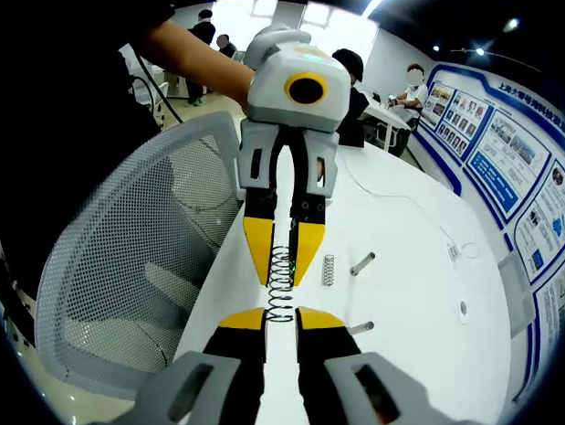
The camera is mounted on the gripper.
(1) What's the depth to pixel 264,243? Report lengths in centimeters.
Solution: 13.3 cm
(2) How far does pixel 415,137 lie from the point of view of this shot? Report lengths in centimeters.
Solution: 328.2 cm
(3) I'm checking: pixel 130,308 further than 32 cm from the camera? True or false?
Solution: false
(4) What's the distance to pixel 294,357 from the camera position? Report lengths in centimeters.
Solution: 19.5 cm
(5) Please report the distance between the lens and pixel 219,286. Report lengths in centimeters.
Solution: 24.1 cm
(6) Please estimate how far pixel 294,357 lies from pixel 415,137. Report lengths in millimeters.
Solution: 4649 mm
